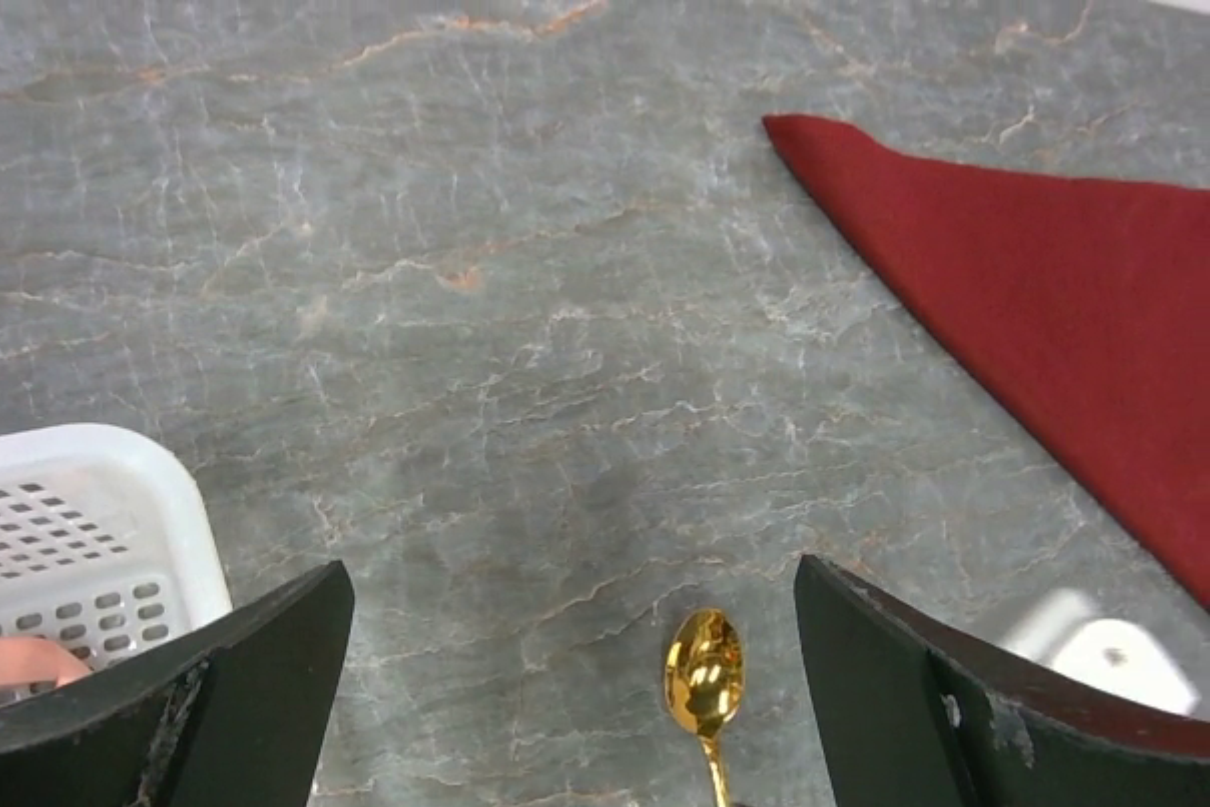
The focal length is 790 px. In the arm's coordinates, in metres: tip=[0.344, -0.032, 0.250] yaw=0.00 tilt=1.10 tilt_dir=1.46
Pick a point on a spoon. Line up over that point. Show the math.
Spoon: pixel (704, 671)
Where the gripper would land: (476, 621)
Error right in the image ≈ 0.104 m
Error up in the image ≈ -0.024 m
Image right, in the arm's axes = (cos(yaw), sin(yaw)) = (cos(0.00), sin(0.00)) = (1.000, 0.000)
Image up, in the arm's axes = (-sin(yaw), cos(yaw)) = (0.000, 1.000)
Move = error right · image right + error up · image up = 0.104 · (1.000, 0.000) + (-0.024) · (0.000, 1.000) = (0.104, -0.024) m
New position = tip + move = (0.344, -0.032) + (0.104, -0.024) = (0.448, -0.056) m
Distance to move = √(0.104² + (-0.024)²) = 0.107 m
Lined up already (within 0.02 m)? 0.107 ≥ 0.02, so no
